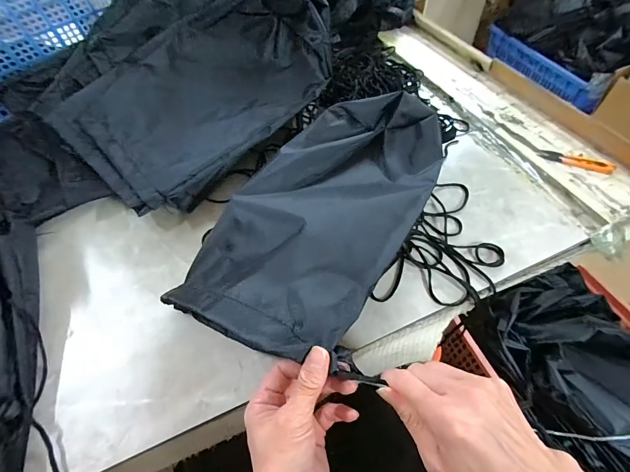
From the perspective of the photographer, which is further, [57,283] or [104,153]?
[104,153]

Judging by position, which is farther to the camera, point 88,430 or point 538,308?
point 538,308

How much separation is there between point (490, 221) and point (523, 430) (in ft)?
1.012

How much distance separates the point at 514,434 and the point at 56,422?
1.453 ft

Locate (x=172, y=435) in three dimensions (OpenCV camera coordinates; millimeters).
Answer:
(-151, 211, 336)

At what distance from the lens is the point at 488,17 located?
5.088 feet

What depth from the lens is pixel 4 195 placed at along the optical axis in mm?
523

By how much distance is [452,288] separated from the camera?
15.88 inches

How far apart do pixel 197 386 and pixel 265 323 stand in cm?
16.4

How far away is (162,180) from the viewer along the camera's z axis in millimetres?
474

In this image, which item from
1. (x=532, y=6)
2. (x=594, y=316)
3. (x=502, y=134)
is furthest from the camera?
(x=532, y=6)

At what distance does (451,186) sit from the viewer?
50.1 cm

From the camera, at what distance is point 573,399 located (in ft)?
2.074

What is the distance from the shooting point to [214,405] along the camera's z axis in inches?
13.76

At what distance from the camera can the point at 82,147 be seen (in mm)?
506

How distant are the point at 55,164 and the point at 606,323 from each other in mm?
1173

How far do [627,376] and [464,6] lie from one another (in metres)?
1.459

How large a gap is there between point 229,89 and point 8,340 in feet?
1.554

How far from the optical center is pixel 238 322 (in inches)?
10.90

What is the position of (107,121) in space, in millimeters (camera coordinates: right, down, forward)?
(-328, -181, 505)

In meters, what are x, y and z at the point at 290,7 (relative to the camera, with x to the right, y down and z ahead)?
(-0.041, -0.386, 0.538)

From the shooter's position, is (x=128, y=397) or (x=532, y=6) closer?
(x=128, y=397)

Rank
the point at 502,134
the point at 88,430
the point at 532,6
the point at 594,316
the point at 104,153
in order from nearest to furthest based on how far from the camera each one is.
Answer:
1. the point at 88,430
2. the point at 104,153
3. the point at 502,134
4. the point at 594,316
5. the point at 532,6
